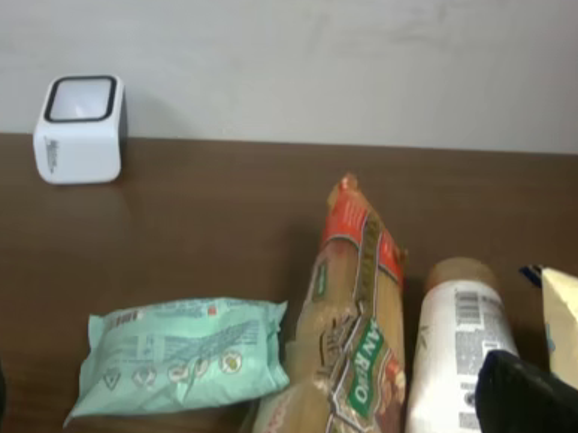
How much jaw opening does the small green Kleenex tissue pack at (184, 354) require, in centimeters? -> I'd put it at 6.5cm.
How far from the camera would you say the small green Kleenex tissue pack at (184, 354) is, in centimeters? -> Roughly 27.8cm.
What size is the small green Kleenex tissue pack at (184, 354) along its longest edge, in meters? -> Around 0.118m long.
